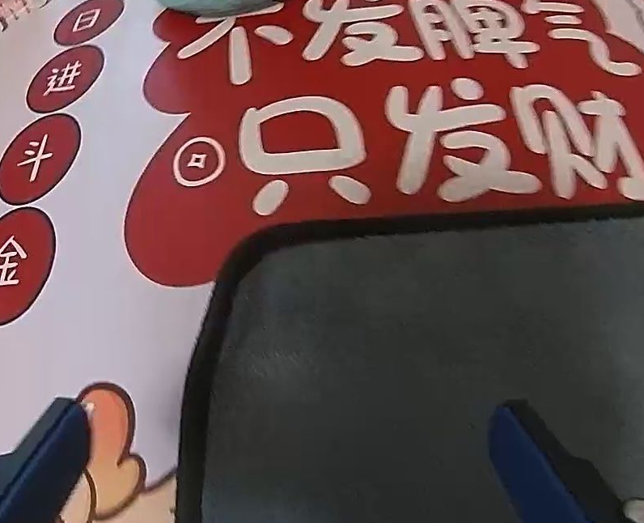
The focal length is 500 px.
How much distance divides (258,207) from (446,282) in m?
0.087

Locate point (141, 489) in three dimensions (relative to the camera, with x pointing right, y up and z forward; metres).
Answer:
(-0.065, -0.084, 0.161)

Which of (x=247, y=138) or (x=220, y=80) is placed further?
(x=220, y=80)

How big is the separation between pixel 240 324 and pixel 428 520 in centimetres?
9.5

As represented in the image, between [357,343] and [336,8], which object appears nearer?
[357,343]

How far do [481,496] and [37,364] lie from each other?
182 mm

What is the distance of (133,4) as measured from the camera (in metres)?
0.308

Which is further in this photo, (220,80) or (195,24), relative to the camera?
(195,24)

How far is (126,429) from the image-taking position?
17.1 centimetres

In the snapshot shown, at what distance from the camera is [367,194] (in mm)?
217

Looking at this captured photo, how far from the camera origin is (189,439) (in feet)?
0.510

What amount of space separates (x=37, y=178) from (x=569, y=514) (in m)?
0.269

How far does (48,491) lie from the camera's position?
0.269ft

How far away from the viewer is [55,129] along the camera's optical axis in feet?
0.821

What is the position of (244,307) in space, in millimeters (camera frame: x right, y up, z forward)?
(-28, -17, 180)

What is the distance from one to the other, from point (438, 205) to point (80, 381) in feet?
0.552

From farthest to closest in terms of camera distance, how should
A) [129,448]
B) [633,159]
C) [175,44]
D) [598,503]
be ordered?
1. [175,44]
2. [633,159]
3. [129,448]
4. [598,503]

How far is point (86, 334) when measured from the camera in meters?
0.190

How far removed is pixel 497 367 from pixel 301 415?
7.2 cm

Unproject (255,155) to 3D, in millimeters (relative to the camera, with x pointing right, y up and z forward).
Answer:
(-31, 50, 230)

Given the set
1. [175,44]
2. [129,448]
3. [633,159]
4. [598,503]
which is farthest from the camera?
[175,44]

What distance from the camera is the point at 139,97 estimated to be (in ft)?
0.842

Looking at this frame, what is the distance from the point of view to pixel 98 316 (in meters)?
0.194
